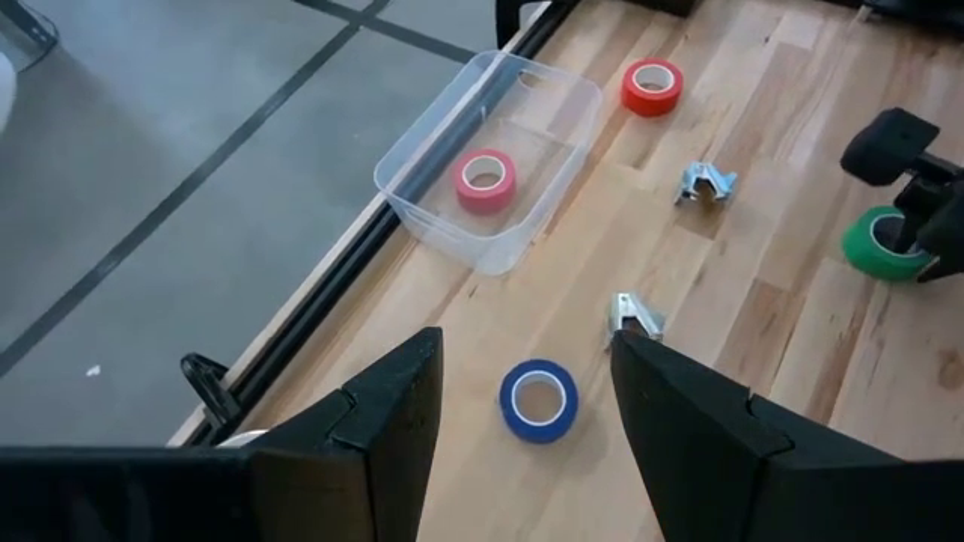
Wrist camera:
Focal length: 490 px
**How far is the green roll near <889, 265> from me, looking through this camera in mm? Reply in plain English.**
I'd estimate 403 millimetres.

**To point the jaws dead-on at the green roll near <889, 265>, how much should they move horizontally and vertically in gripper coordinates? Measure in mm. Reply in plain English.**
It's 327 millimetres right and 75 millimetres down.

